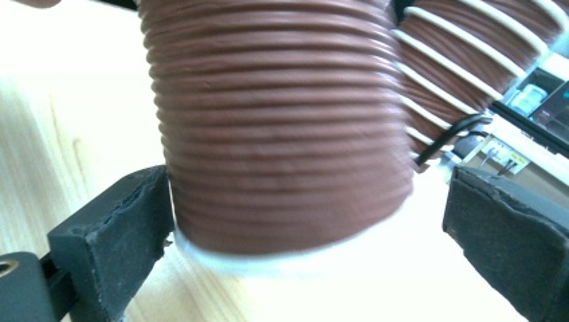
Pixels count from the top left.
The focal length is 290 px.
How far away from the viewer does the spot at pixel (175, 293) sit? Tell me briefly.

It's roughly 134 millimeters from the lens.

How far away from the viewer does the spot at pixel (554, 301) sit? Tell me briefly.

It's roughly 60 millimeters from the lens.

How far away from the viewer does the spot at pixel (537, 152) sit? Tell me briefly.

It's roughly 1274 millimeters from the lens.

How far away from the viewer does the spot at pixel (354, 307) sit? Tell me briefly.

It's roughly 179 millimeters from the lens.

